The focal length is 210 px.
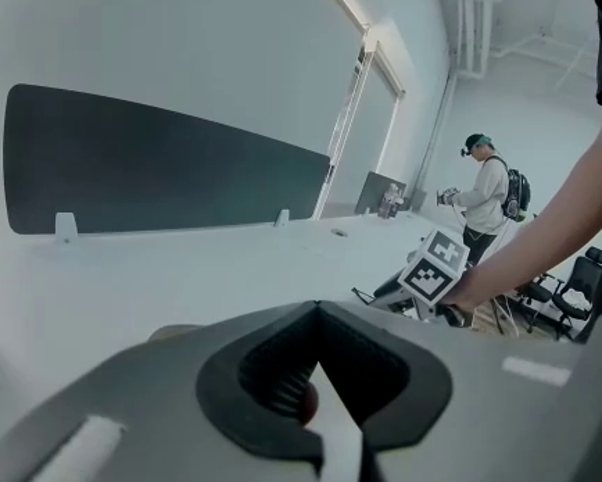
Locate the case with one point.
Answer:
(168,332)

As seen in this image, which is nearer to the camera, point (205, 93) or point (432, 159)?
point (205, 93)

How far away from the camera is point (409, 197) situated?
2.329 metres

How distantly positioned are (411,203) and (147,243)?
258.9 cm

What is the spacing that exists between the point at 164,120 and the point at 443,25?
267.3 cm

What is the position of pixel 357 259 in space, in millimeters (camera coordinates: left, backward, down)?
(-163, -602, 55)

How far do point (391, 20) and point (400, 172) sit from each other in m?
1.215

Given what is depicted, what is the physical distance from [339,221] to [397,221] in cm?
60.8

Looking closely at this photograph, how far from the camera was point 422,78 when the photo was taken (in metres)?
1.176

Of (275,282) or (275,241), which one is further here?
(275,241)

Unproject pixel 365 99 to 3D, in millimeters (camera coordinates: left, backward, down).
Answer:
(-391, -1063, -869)

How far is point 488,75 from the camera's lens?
1.652 metres

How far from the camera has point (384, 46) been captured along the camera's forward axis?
850 millimetres

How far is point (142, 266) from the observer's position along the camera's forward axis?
1.031ft

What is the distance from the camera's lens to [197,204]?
43.2 centimetres

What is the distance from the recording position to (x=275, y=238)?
0.568 m

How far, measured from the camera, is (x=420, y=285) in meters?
0.270

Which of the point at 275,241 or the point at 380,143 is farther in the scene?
the point at 380,143
